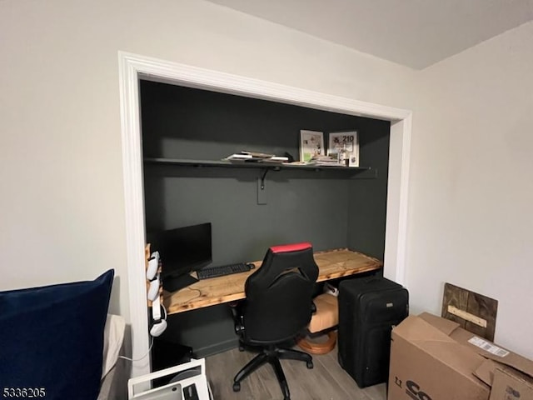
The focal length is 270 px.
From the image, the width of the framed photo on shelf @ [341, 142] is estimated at 1.0 feet.
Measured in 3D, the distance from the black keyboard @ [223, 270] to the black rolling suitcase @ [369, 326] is 3.5 feet.
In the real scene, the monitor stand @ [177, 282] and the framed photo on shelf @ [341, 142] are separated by 5.8 feet, point to point.
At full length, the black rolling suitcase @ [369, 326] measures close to 2.4 feet.
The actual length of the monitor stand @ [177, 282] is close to 0.8 feet.
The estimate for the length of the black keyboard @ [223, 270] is 1.4 feet.
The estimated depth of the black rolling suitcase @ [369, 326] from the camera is 5.8 feet.
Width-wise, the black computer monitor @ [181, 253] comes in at 1.7 feet.
